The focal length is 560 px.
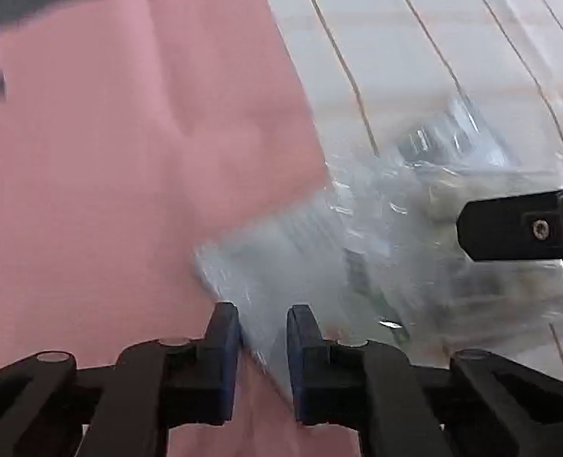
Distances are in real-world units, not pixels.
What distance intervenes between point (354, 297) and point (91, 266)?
0.083 metres

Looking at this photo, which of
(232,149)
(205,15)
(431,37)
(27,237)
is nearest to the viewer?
(27,237)

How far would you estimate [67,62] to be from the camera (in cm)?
19.3

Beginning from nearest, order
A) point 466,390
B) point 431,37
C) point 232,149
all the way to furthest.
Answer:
point 466,390, point 232,149, point 431,37

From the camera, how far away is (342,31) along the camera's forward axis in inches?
8.98

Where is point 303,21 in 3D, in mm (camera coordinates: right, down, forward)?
(10, -88, 225)

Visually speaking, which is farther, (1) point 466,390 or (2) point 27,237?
(2) point 27,237

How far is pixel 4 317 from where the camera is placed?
155 millimetres

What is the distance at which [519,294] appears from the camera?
0.190 m

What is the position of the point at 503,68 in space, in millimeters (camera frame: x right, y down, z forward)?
(106, -75, 242)

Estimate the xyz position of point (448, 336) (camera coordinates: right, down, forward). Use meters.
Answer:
(0.055, 0.036, 0.177)

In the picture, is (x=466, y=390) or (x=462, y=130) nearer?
(x=466, y=390)

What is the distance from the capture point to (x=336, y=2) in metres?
0.234

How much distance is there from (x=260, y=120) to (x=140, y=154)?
0.046 metres

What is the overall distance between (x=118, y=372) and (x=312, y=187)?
11.7 cm

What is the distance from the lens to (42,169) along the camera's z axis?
0.175 meters

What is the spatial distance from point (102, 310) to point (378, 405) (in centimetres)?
10.8

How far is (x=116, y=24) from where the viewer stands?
0.205m

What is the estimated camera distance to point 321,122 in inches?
8.12

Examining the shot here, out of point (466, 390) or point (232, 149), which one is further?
point (232, 149)

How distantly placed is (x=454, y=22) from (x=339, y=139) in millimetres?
100

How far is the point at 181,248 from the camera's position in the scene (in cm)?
17.6

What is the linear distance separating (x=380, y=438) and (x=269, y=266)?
106 millimetres
